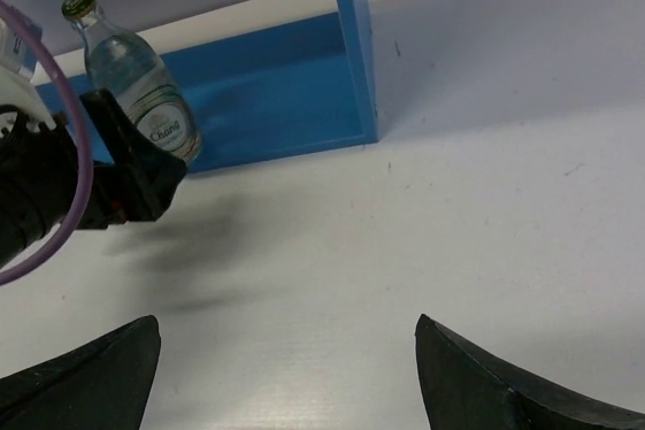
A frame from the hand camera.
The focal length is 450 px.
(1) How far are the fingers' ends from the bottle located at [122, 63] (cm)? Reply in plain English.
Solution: roughly 32.8 centimeters
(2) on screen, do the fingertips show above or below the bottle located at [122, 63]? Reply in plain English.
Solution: In the picture, the fingertips are below the bottle located at [122, 63].
